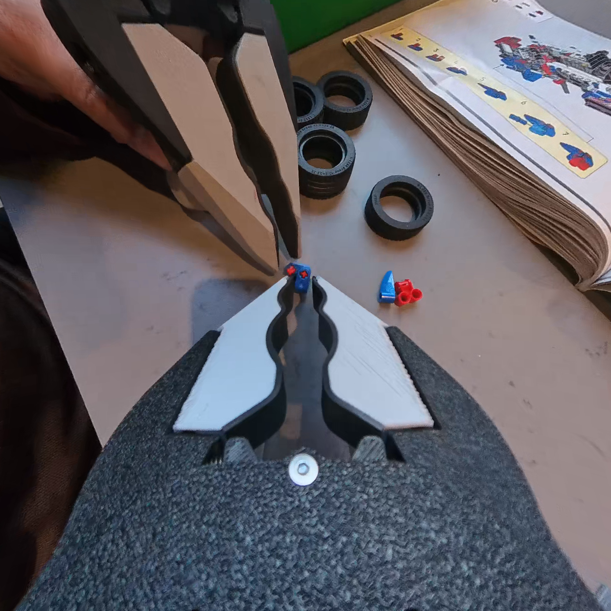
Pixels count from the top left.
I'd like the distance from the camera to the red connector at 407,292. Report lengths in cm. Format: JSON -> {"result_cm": 15.7}
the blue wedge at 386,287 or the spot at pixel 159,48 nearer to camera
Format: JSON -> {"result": "spot at pixel 159,48"}
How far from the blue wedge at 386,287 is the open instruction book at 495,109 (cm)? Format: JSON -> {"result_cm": 14.7}
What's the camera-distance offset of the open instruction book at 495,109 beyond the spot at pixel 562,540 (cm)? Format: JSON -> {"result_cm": 3.9}
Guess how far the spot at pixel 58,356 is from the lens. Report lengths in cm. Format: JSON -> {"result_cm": 15.4}
